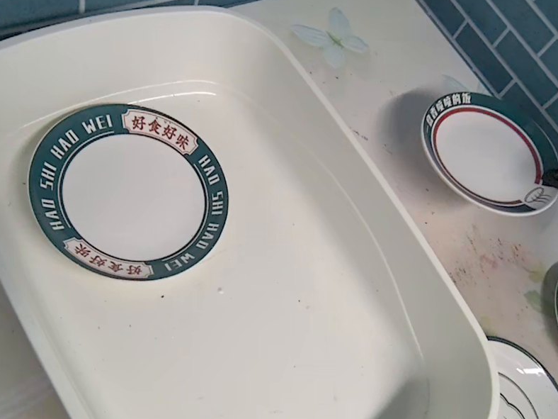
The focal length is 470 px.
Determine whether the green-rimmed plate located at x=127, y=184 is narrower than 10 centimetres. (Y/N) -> N
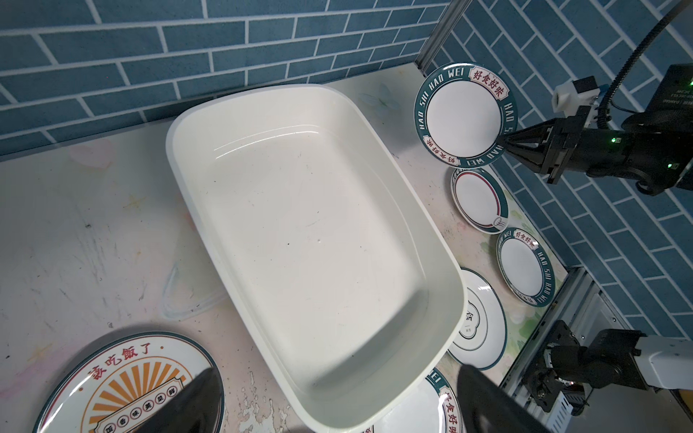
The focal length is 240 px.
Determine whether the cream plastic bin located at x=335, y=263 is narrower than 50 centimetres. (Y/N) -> Y
